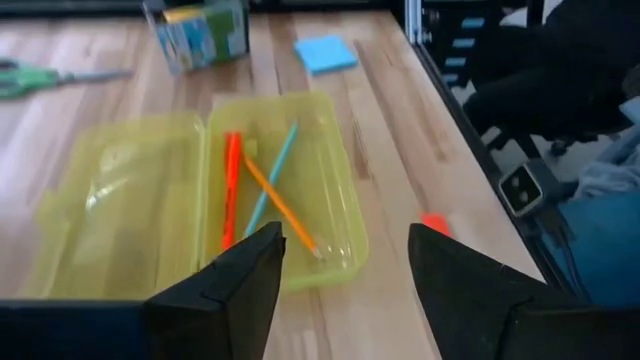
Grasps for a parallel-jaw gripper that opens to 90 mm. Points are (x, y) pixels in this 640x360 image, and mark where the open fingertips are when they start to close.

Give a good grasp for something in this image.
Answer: [[496, 197], [574, 225]]

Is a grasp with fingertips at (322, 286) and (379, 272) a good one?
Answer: No

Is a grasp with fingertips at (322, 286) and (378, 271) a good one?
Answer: No

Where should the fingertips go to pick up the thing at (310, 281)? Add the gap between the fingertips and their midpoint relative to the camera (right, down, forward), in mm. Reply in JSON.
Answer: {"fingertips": [[316, 271], [322, 299]], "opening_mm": 26, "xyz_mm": [-2, 90, 285]}

